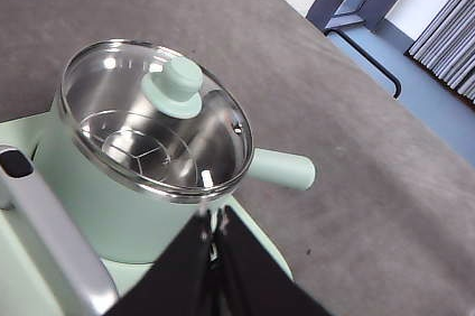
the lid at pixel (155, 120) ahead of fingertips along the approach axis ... 24 cm
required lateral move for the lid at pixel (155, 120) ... Left
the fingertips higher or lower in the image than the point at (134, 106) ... Lower
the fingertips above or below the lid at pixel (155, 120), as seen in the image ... Below
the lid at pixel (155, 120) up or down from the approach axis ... Down
